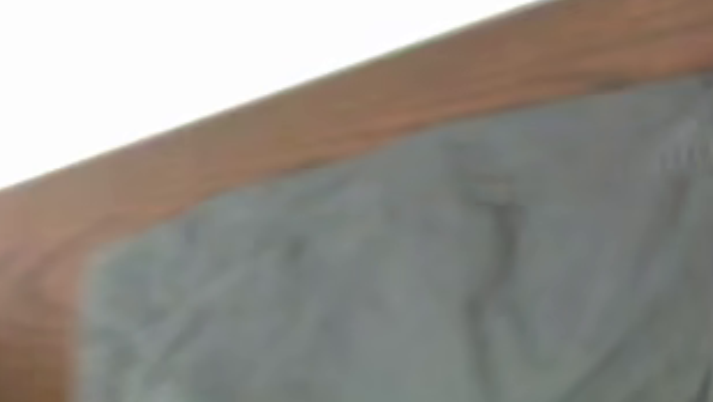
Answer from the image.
Is it the spot at pixel (213, 391) or the spot at pixel (522, 246) that's closer to the camera? -> The spot at pixel (522, 246).
I'd like the distance from the camera to the spot at pixel (162, 5). -> 450 mm.
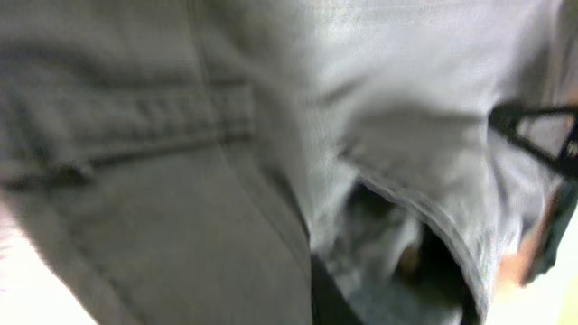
I'd like the distance from the camera to the spot at pixel (315, 290). -> 67 mm.
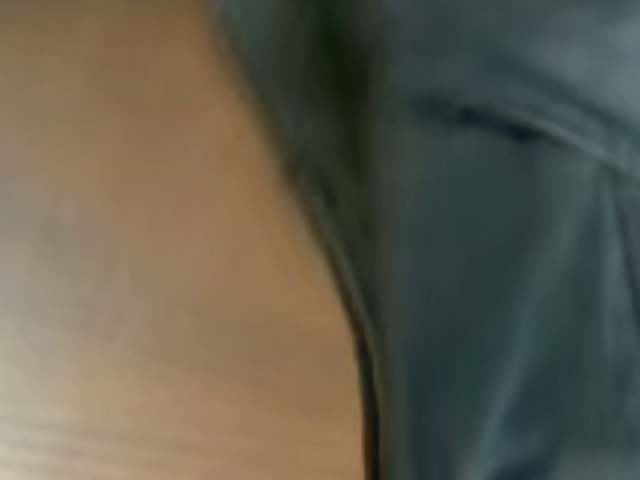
I'd like the distance from the camera to the spot at pixel (57, 84). -> 213 mm.
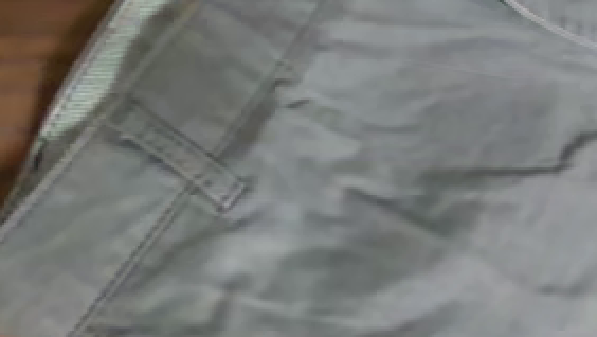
I'd like the distance from the camera to the spot at pixel (396, 176). -> 276 mm.
